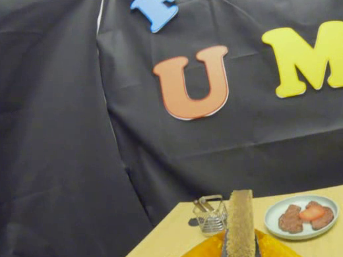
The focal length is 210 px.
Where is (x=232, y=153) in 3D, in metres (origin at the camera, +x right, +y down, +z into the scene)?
(0.235, 0.114, 0.797)

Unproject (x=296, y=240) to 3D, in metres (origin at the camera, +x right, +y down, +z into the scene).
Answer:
(0.266, 0.308, 0.367)

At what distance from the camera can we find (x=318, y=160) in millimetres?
647

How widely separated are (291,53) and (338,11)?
0.322 meters

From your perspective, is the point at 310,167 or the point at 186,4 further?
the point at 186,4

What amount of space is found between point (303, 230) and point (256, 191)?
0.393 metres

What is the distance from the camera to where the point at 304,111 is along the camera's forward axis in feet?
2.176

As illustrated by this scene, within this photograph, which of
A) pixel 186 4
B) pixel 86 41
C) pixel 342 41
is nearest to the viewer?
pixel 342 41

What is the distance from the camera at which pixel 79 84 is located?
86.8 cm

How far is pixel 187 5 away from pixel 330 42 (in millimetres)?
641

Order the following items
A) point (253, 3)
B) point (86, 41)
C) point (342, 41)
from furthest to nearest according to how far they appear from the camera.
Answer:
1. point (86, 41)
2. point (253, 3)
3. point (342, 41)

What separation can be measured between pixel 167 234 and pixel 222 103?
1.882 feet

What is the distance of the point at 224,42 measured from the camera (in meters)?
0.776

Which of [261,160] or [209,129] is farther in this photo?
[209,129]

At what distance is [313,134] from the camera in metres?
0.650

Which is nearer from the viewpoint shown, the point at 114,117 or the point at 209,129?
the point at 209,129

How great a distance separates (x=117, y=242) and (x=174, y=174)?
44.8 cm

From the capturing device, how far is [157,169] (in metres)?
0.929

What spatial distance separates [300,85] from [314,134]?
0.736 ft

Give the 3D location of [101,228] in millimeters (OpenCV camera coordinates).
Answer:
(-338, 453, 761)

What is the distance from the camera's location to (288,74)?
67.8cm

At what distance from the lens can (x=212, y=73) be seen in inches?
31.76

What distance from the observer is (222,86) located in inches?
31.30
